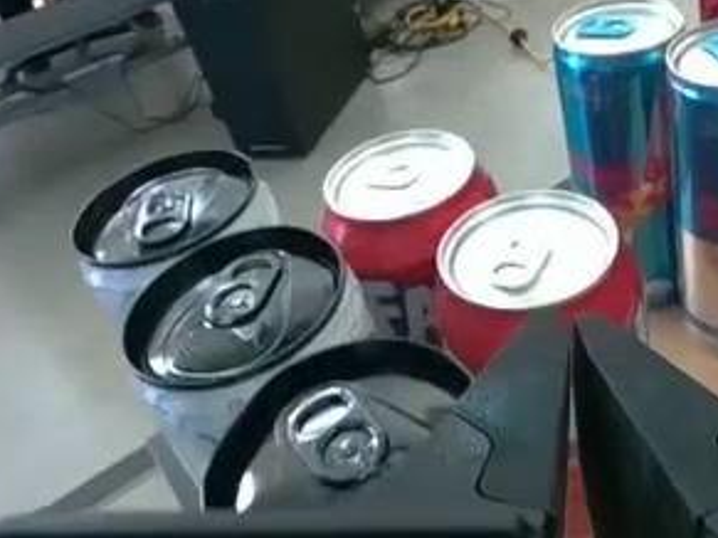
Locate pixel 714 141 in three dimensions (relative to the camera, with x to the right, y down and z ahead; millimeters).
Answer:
(120, -43, 254)

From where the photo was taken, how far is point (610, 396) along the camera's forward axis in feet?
0.256

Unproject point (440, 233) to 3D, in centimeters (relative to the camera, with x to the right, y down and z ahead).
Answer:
(2.7, -1.2, 25.6)

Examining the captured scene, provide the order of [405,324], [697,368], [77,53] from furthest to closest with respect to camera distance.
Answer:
[77,53] > [697,368] > [405,324]

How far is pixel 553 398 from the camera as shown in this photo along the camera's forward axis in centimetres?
7.6

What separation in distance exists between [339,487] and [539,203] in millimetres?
126

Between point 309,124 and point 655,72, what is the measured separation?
89.45 inches

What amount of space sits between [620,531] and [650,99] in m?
0.238

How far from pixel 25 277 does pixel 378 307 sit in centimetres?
236.6

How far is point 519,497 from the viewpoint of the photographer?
59mm

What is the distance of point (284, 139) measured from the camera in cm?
248.1

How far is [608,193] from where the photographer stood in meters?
0.316

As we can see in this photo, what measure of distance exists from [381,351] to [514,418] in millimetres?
94

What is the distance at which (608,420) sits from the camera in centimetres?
7.9

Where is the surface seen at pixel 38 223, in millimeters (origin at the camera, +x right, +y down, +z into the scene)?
(-975, -149, 2668)

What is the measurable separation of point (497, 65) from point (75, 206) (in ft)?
4.704

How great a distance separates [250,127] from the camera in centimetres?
250.2

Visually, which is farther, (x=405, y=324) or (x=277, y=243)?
(x=405, y=324)

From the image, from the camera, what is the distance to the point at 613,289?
0.695ft

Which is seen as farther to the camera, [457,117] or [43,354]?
[457,117]

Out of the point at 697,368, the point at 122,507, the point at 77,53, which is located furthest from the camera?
the point at 77,53

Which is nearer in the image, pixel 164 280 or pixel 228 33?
pixel 164 280

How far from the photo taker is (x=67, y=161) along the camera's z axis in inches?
115.38
